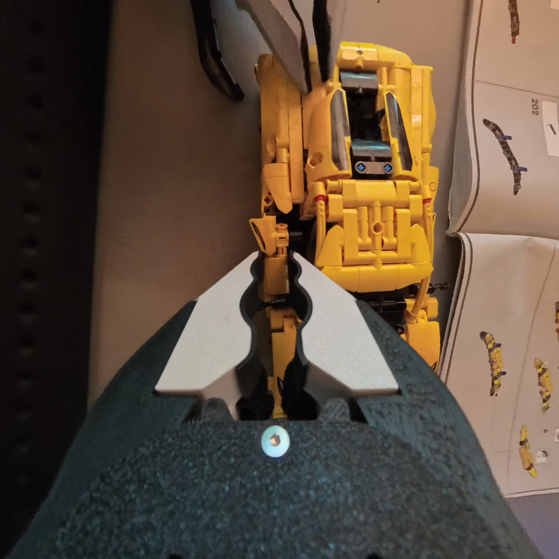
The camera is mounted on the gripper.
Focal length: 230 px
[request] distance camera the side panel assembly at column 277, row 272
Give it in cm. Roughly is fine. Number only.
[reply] 15
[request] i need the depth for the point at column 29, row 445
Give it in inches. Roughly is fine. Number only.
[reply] 6
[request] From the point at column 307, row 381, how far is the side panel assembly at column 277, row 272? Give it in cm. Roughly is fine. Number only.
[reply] 8
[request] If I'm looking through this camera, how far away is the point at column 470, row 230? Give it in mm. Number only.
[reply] 207
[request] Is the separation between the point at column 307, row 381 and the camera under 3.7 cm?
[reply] No.
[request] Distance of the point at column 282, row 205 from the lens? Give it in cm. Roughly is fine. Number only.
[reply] 14
